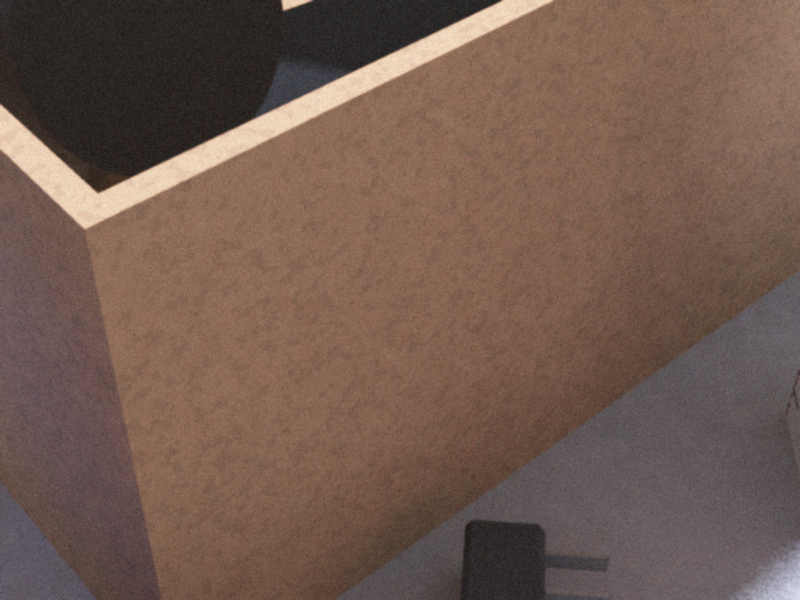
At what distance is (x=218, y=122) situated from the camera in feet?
1.168

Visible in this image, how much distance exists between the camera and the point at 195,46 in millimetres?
346

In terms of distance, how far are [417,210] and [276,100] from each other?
0.131 m

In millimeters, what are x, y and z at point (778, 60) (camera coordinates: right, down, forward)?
(110, -69, 391)

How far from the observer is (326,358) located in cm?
31.9

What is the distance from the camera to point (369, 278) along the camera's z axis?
31.3cm

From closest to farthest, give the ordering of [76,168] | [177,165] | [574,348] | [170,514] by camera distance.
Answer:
1. [177,165]
2. [170,514]
3. [574,348]
4. [76,168]

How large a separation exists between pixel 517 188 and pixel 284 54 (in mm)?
145

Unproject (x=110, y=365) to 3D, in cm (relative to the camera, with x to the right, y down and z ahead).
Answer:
(-5.8, 1.3, 27.2)

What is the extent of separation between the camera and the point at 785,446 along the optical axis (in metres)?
0.430

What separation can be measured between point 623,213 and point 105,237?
0.174 metres

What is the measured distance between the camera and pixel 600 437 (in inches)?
17.03

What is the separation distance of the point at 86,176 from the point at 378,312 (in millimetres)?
201

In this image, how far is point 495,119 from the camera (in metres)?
0.313

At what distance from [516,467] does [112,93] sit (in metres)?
0.172

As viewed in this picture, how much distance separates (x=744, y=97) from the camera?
38.9 centimetres

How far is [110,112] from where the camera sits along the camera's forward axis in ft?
1.104

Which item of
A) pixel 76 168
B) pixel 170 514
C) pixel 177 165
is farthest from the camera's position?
pixel 76 168

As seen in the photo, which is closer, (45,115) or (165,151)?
(45,115)

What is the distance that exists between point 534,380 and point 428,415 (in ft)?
0.147

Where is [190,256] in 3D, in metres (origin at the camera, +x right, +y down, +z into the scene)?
(-0.042, -0.009, 0.269)

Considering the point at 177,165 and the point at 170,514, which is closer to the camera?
the point at 177,165

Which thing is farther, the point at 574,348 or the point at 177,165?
the point at 574,348
